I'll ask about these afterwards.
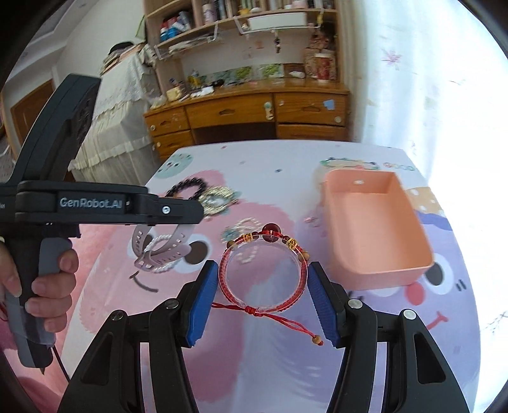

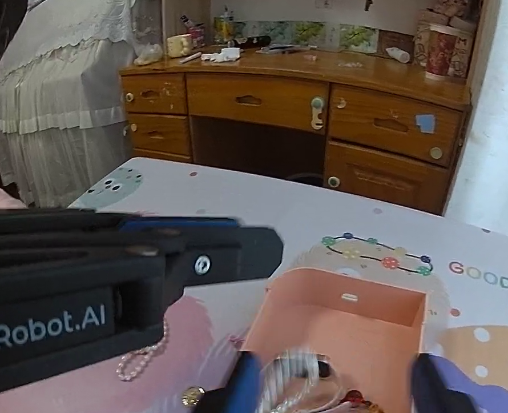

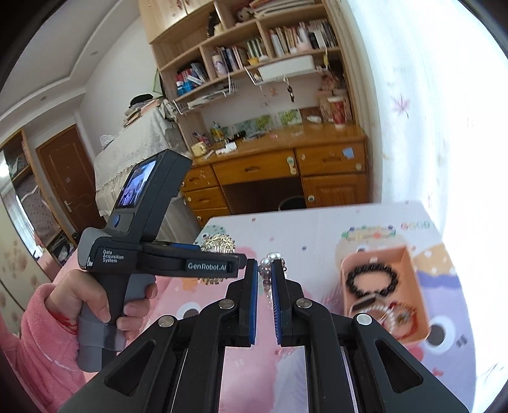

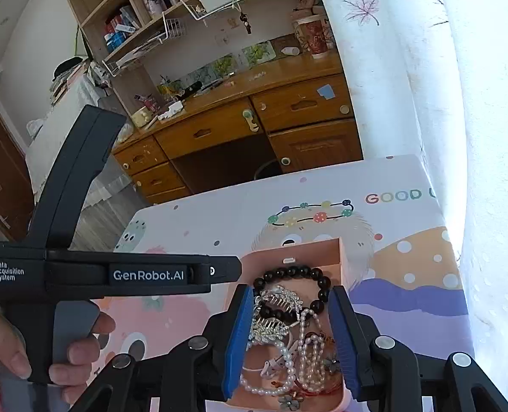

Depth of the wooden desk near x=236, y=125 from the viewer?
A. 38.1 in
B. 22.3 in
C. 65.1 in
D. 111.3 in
A
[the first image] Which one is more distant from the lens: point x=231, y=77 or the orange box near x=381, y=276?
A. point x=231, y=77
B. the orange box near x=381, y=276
A
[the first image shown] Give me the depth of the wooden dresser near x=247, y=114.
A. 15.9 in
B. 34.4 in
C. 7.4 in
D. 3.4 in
B
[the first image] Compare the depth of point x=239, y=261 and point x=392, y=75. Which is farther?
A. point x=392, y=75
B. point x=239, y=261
A
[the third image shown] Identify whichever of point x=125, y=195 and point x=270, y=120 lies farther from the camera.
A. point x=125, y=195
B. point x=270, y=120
B
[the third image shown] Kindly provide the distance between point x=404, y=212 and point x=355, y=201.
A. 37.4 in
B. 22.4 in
B
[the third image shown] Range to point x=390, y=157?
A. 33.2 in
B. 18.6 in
B
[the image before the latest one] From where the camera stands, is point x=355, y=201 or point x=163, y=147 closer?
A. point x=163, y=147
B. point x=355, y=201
B
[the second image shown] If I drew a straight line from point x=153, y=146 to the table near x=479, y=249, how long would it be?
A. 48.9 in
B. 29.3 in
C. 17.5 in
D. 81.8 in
A
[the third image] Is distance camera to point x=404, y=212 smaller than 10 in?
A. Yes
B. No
B
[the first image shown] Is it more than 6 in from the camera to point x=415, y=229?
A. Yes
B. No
A
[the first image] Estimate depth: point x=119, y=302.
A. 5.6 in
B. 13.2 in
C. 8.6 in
C
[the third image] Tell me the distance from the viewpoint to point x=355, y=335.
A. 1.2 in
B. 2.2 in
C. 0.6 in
B
